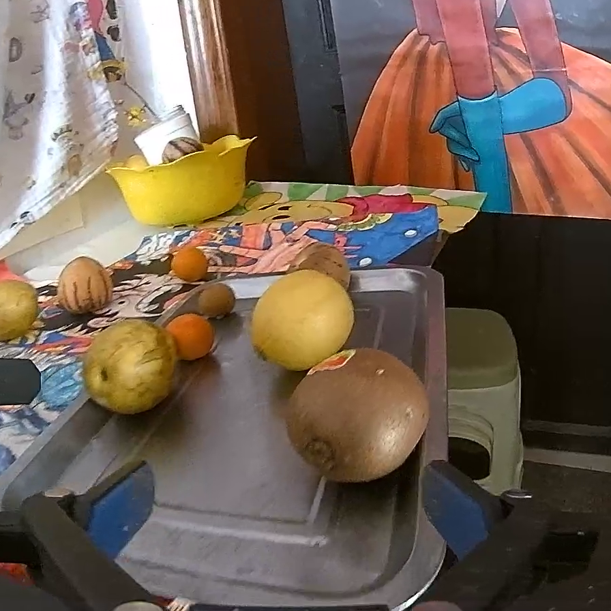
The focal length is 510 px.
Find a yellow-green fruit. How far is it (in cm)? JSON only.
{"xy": [303, 320], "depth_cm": 27.6}
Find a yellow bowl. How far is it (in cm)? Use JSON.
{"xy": [197, 187], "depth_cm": 63.2}
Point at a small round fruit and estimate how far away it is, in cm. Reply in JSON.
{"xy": [3, 314], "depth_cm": 39.5}
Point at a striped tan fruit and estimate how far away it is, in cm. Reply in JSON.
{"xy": [83, 279], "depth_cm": 42.9}
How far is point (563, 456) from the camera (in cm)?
100.3
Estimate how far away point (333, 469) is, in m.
0.195
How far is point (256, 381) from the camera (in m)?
0.302
